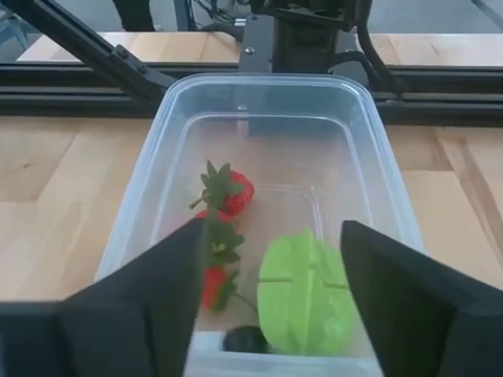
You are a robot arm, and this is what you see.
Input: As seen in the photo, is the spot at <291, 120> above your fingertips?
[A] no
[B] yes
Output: [B]
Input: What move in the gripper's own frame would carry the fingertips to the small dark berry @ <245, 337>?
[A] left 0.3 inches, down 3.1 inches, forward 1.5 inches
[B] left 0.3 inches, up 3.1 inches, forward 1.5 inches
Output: [A]
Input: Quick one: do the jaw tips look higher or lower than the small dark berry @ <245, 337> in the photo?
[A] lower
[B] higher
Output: [B]
